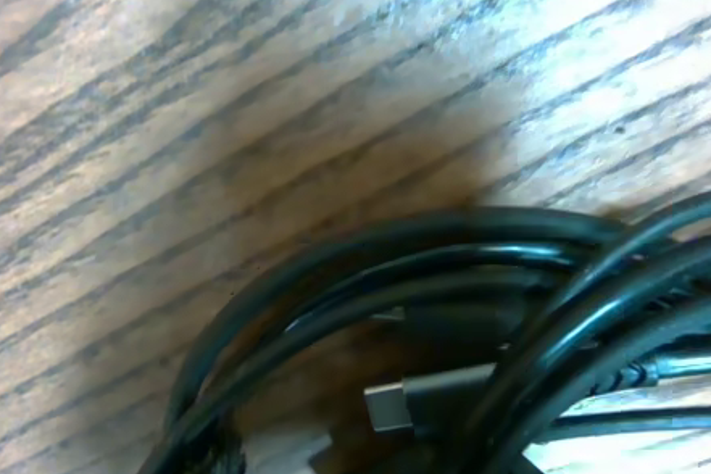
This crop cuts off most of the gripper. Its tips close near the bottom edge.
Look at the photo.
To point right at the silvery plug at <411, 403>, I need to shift 0.9 cm to the right and 1.6 cm up.
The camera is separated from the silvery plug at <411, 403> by 8.6 cm.
